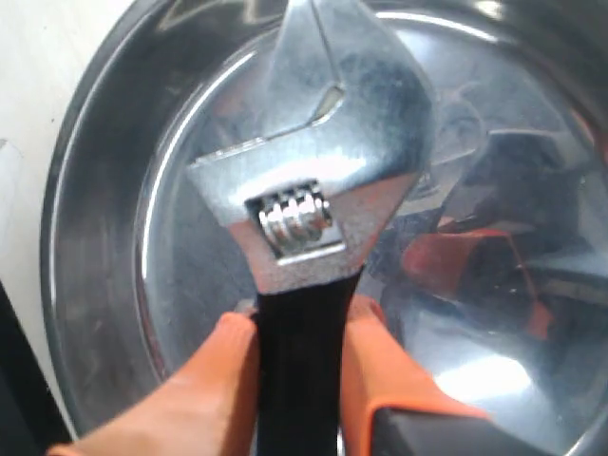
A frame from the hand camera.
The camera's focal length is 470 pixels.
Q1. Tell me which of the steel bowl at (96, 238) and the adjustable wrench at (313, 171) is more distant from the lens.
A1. The farther one is the steel bowl.

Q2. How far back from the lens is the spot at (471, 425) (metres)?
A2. Its depth is about 0.067 metres.

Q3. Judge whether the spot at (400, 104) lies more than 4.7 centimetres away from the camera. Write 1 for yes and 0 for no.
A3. 1

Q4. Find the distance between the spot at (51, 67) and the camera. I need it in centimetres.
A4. About 24.5 centimetres.

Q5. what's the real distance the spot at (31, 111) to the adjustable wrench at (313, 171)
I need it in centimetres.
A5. Best guess: 22.4 centimetres.

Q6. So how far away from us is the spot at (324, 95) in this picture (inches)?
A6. Around 3.6 inches.

